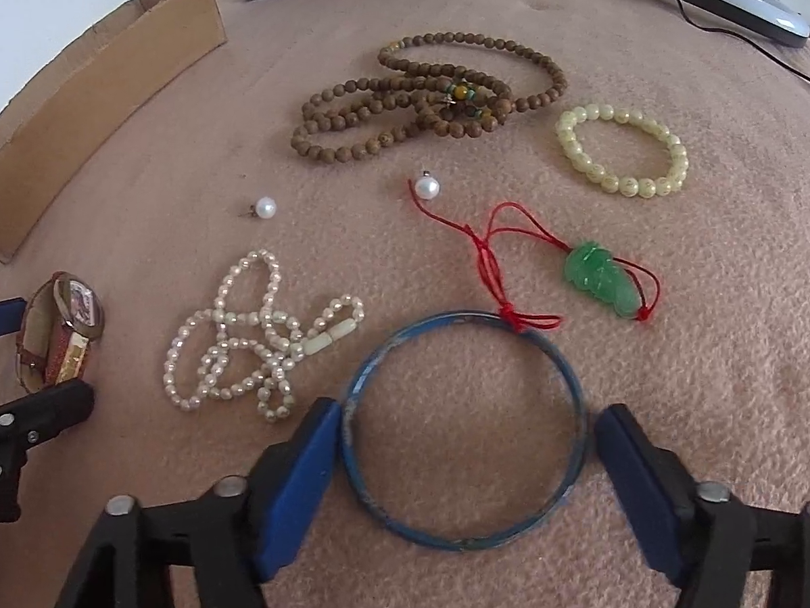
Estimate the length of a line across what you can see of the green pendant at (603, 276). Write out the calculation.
Actual size ≈ 2.9 cm
Edge pixels: (569, 254), (641, 302)
Size in the image = √((641 − 569)² + (302 − 254)²) = 87 px
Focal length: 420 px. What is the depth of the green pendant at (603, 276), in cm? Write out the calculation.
Distance = focal length × actual size ÷ size in the image = 420 × 2.9 ÷ 87 = 14.0 cm
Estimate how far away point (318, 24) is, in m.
0.248
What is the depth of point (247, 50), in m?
0.235
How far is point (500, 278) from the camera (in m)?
0.135
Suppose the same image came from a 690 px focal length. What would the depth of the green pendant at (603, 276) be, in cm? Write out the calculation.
Distance = focal length × actual size ÷ size in the image = 690 × 2.9 ÷ 87 = 23.0 cm
